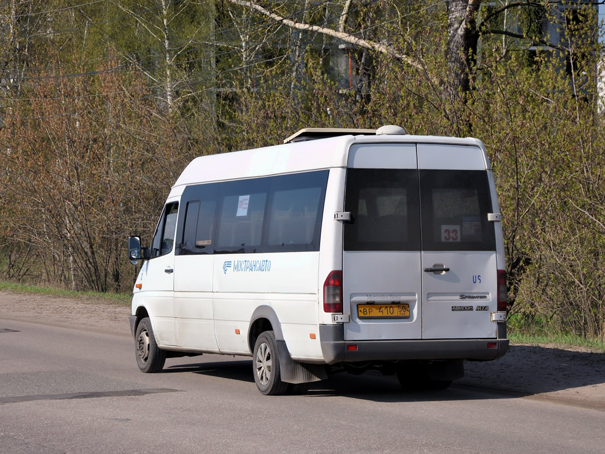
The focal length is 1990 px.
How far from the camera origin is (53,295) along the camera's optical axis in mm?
54550

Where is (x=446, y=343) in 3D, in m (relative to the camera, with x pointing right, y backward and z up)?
(1.45, -20.02, -1.18)

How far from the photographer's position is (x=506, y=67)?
117 feet

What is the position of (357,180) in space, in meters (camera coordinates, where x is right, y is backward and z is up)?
(0.56, -20.04, 0.47)

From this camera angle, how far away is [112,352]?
29863mm

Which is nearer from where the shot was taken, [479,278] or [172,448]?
[172,448]

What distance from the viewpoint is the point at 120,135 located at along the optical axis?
5737 cm

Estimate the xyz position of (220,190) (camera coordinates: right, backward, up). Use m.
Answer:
(-1.00, -24.04, 0.44)

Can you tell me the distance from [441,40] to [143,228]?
2032cm

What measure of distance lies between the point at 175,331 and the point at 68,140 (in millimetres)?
34250

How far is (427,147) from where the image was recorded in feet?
68.0

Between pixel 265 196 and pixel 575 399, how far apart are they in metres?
4.17

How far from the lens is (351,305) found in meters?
19.6

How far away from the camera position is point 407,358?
1974 centimetres

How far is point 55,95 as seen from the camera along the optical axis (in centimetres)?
5936

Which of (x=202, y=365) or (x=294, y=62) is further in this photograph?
(x=294, y=62)

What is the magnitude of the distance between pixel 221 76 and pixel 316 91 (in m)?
35.7

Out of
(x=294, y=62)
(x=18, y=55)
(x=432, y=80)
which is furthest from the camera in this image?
(x=18, y=55)

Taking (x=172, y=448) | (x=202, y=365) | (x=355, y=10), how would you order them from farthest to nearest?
(x=355, y=10) → (x=202, y=365) → (x=172, y=448)

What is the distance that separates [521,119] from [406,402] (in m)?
14.8

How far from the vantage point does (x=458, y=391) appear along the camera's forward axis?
72.7 feet

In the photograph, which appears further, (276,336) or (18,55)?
(18,55)

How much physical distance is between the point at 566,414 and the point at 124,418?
4183 millimetres
